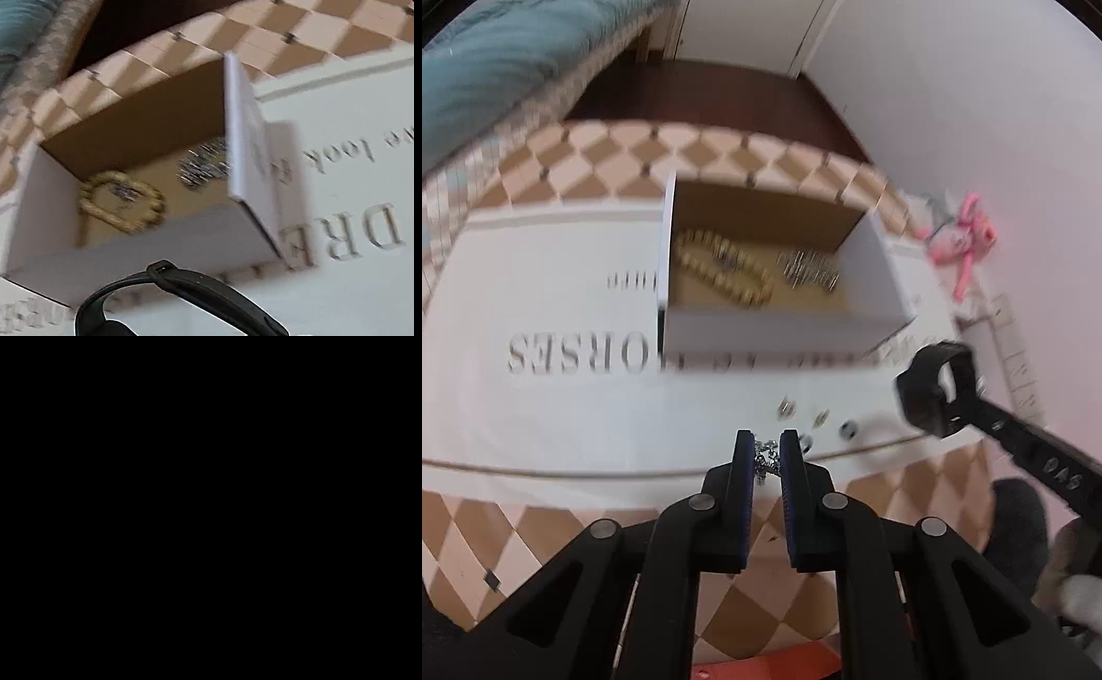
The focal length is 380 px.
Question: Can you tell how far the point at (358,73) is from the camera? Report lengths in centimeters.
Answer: 28

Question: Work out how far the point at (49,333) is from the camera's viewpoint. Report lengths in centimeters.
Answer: 27

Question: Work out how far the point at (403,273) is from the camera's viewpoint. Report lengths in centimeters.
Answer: 18

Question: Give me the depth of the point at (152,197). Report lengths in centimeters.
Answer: 29

